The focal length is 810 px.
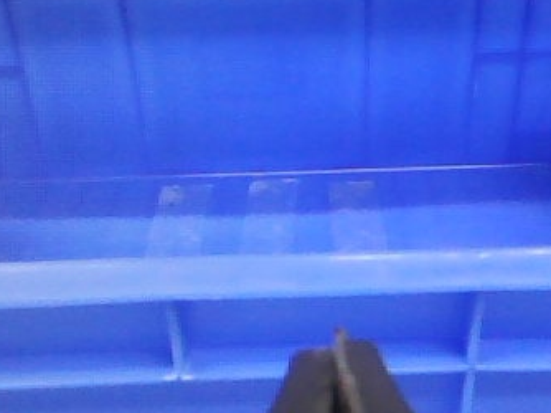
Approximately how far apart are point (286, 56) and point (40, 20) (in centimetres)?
13.4

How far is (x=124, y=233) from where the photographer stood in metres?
0.45

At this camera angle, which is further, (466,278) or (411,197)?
(411,197)

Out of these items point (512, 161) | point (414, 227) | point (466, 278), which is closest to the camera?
point (466, 278)

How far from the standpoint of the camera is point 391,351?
0.18 metres

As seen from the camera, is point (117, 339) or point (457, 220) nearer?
point (117, 339)

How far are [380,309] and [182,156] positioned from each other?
326mm

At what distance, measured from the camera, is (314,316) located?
0.18m

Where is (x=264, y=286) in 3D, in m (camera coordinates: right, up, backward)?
(-0.002, -0.016, -0.167)

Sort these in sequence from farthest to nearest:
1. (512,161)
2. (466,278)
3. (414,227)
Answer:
(512,161) → (414,227) → (466,278)

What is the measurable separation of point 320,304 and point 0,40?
0.34 meters

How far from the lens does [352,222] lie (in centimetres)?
44.8

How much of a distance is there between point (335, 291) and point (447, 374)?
0.04 m

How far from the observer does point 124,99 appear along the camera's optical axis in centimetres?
47.1

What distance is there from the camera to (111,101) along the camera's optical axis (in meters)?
0.47

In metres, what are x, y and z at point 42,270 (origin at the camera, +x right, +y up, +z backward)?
(-0.049, -0.013, -0.175)

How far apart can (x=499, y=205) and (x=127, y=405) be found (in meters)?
0.31

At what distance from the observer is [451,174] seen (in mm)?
479

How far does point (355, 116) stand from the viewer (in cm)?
46.9

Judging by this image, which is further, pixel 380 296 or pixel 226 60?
pixel 226 60

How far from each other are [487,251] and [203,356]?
2.63 inches

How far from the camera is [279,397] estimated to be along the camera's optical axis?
0.10 m

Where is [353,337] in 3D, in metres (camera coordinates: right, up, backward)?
(0.017, -0.029, -0.179)
